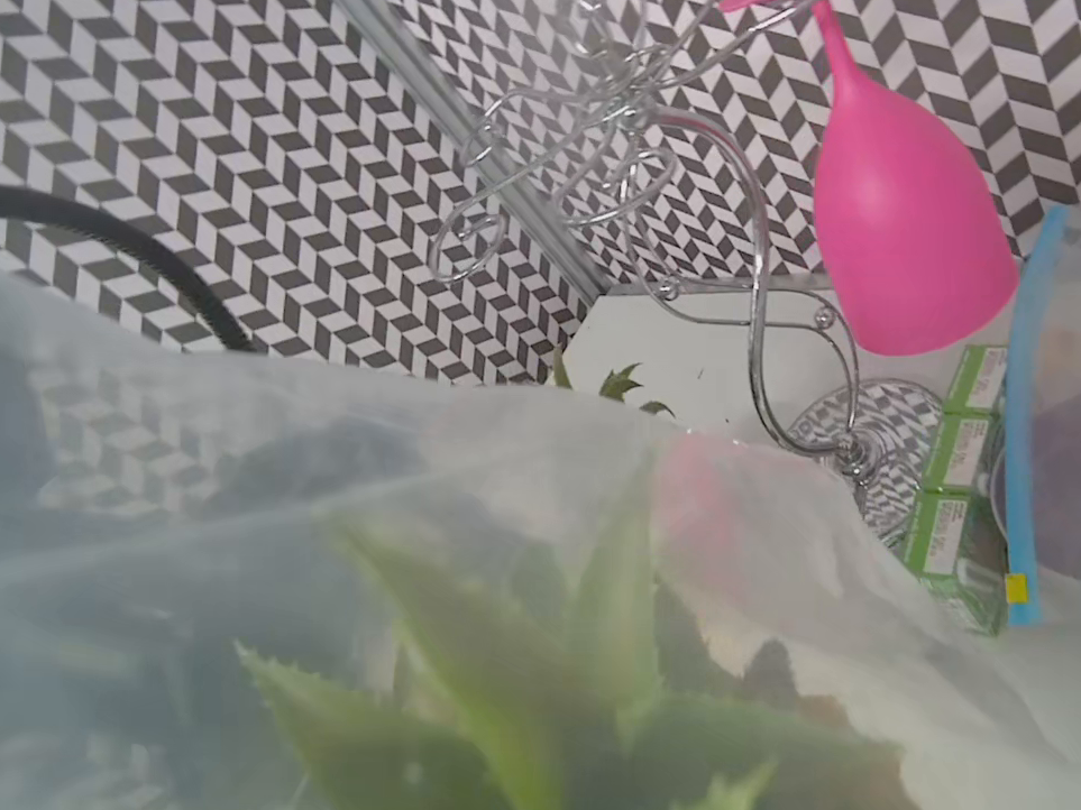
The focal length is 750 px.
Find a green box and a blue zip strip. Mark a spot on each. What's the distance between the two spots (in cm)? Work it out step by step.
Green box: at (956, 462), depth ≈ 42.8 cm
Blue zip strip: at (1024, 613), depth ≈ 36.7 cm
Offset in the image plane ≈ 6.2 cm
Depth offset = 42.8 - 36.7 = 6.1 cm
Total distance = √(offset in the image plane² + depth offset²) = √(6.2² + 6.1²) = 8.7 cm
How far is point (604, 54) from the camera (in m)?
0.65
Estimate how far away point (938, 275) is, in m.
0.33
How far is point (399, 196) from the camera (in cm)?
82.5
